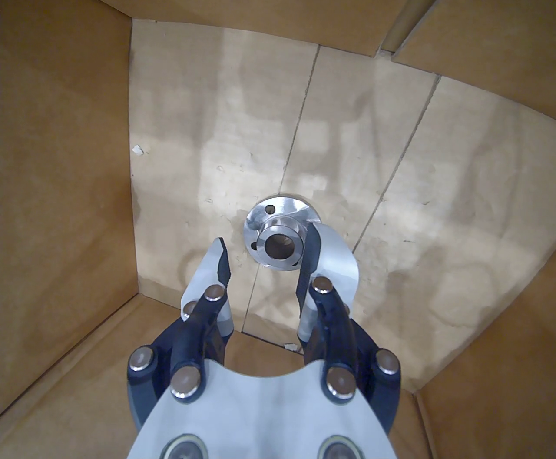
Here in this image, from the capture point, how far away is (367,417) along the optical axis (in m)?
0.051

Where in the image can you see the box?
(65, 174)

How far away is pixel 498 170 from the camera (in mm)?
108

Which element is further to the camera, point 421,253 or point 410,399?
point 410,399

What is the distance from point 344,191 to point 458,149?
64 millimetres

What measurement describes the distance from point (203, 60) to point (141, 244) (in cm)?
15.2

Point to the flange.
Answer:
[278,231]

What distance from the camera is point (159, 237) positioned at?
178mm

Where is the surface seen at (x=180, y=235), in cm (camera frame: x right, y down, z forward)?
(-7.6, 0.6, 17.2)

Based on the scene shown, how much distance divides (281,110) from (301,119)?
0.043 feet

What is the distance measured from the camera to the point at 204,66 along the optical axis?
0.119 meters

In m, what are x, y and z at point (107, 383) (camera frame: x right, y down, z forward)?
(-0.118, 0.110, 0.141)

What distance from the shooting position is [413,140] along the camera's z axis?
0.112 meters

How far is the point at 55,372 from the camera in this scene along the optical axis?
0.134 meters

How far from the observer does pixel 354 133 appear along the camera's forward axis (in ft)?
0.386

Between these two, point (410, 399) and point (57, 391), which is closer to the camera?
point (57, 391)

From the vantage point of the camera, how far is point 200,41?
0.114m

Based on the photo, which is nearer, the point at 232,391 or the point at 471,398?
the point at 232,391
